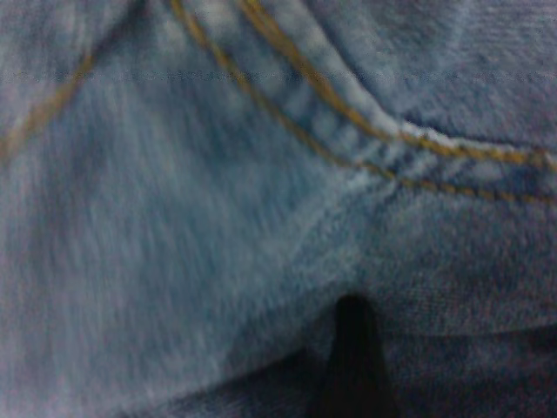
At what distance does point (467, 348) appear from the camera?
126 mm

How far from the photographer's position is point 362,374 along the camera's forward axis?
0.304 ft

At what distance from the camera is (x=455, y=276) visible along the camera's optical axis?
125 millimetres

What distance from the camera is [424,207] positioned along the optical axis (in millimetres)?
123

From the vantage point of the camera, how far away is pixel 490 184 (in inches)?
4.79

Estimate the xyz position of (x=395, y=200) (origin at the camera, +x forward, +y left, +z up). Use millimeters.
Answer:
(124, -26, 3)

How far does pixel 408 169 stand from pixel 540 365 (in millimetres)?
55

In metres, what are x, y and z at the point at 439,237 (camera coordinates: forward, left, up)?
(0.124, -0.036, -0.005)

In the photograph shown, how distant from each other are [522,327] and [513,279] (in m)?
0.01

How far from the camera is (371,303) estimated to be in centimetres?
12.5

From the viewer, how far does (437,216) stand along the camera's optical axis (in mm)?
123

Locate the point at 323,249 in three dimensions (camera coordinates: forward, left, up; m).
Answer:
(0.126, -0.009, -0.008)

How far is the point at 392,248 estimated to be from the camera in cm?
12.5

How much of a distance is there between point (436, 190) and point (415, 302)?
2.7cm

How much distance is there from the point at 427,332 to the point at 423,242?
0.070ft

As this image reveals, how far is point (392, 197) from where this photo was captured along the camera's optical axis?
0.12m

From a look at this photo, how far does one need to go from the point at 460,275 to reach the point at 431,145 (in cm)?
3.1
